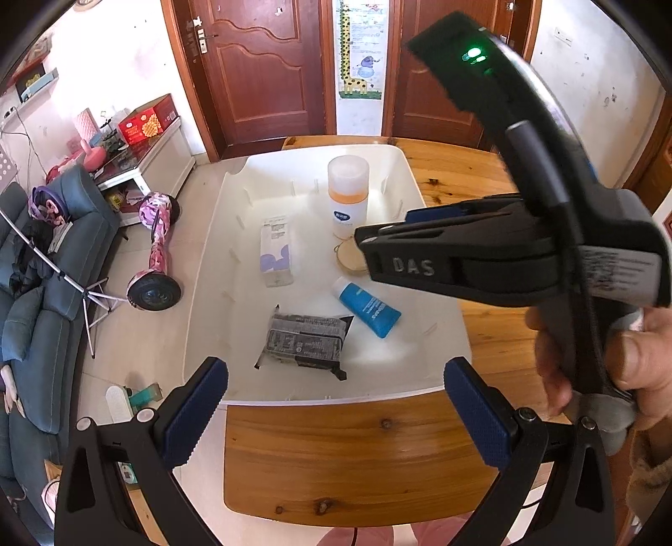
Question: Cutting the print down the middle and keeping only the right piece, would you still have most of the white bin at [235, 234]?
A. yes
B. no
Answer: B. no

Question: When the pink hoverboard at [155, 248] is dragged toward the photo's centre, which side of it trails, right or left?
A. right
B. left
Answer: B. left

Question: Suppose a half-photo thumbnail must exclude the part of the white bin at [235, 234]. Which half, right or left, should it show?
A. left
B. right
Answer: B. right

